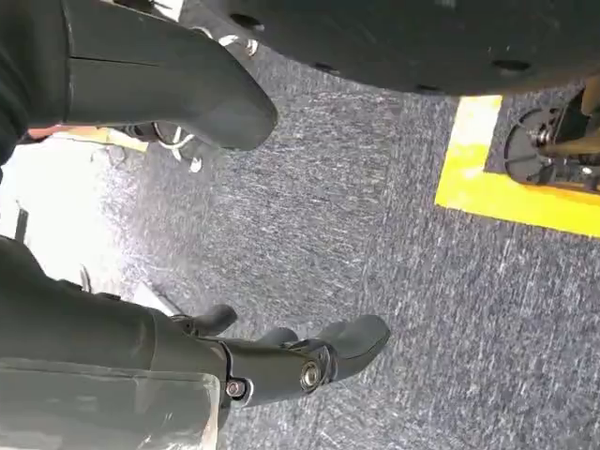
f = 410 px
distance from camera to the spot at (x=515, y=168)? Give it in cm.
55 cm
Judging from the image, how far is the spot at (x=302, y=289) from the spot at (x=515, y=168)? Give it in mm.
422 mm
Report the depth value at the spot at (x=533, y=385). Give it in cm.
52 cm
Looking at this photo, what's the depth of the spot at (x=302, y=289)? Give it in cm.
79 cm
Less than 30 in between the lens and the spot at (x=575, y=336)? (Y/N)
Y
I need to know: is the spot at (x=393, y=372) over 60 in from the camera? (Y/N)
N
